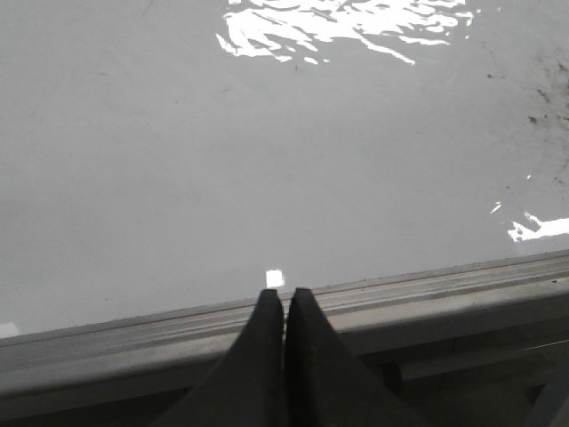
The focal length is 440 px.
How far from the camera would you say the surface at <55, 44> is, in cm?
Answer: Approximately 16.6 cm
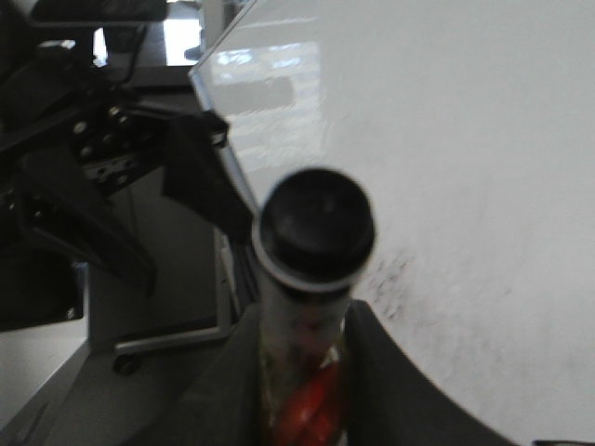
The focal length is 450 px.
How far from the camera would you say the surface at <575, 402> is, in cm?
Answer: Approximately 21.4 cm
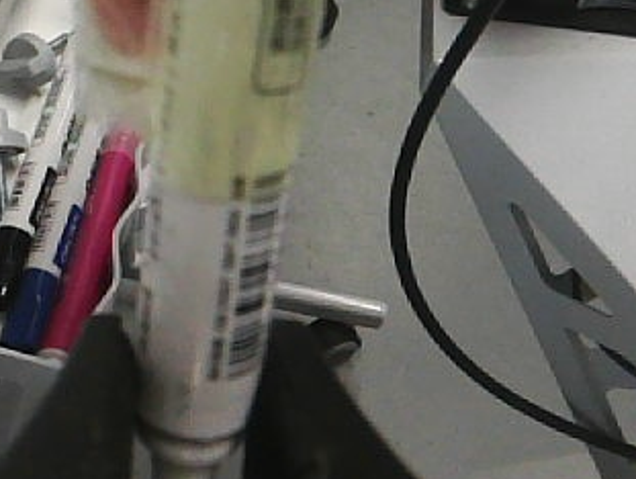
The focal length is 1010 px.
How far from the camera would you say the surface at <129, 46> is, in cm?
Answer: Approximately 9.7 cm
